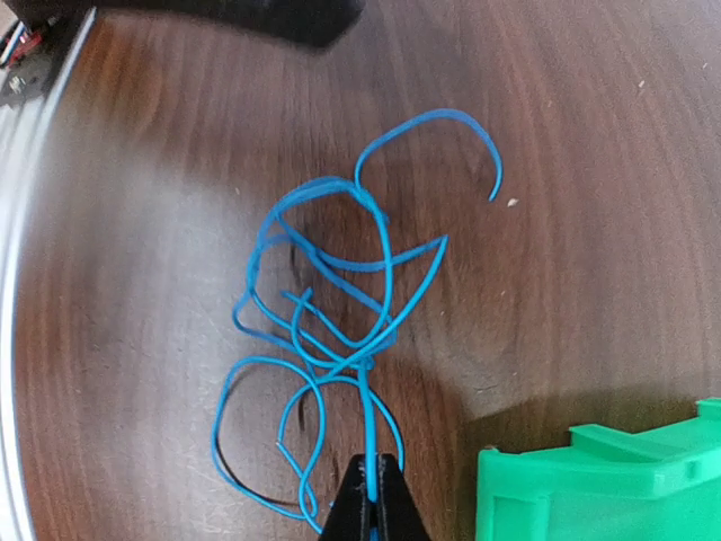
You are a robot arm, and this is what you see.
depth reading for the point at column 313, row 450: 15.1 centimetres
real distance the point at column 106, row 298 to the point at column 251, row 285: 8.2 centimetres
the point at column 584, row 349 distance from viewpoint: 15.9 centimetres
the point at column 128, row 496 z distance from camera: 14.3 centimetres
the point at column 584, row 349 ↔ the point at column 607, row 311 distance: 2.4 centimetres
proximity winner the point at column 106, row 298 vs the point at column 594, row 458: The point at column 594, row 458
